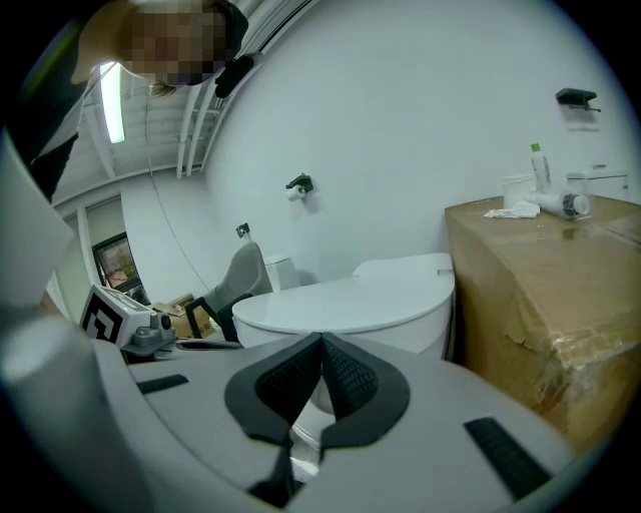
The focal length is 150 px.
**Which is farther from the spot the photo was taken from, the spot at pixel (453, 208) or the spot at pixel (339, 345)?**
spot at pixel (453, 208)

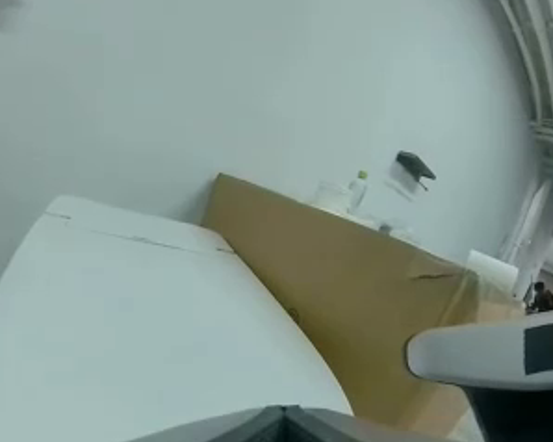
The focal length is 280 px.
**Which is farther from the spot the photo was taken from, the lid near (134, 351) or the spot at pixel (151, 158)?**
spot at pixel (151, 158)

